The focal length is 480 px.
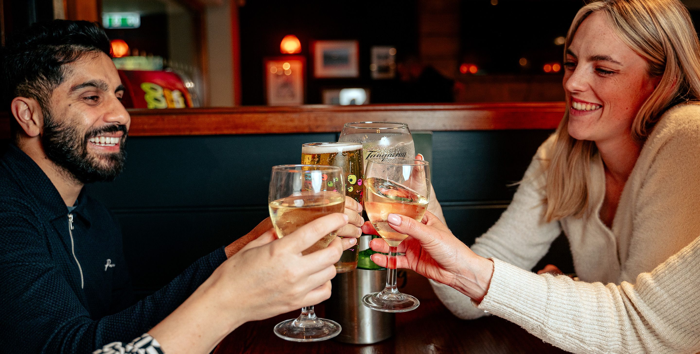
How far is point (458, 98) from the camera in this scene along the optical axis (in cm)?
575

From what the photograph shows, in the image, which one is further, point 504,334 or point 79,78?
point 79,78

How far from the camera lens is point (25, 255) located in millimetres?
917

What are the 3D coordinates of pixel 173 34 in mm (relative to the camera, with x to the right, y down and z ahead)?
(-2098, -1701, 5773)

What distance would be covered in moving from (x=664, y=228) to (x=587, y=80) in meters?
0.42

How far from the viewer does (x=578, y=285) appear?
0.97m

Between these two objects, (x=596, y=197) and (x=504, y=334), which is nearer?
(x=504, y=334)

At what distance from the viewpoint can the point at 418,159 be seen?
3.76 feet

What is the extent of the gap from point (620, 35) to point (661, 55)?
4.3 inches

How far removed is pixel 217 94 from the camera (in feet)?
19.4

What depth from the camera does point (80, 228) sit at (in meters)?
1.24

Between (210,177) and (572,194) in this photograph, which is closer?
(572,194)

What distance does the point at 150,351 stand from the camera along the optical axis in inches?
27.2

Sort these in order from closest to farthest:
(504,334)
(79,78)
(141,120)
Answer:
(504,334) < (79,78) < (141,120)

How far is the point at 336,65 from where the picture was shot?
20.5 feet

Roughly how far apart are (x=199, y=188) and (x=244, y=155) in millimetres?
223

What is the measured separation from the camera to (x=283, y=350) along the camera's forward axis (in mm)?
933

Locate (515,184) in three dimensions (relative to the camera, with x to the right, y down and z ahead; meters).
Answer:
(0.51, 0.02, 1.51)

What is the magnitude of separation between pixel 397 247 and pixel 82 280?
0.79 metres

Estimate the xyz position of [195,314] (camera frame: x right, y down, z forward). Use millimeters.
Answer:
(-223, 199, 702)

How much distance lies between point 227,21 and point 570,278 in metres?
5.69

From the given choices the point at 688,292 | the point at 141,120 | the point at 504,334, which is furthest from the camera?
the point at 141,120

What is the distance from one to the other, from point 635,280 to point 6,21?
2548 mm
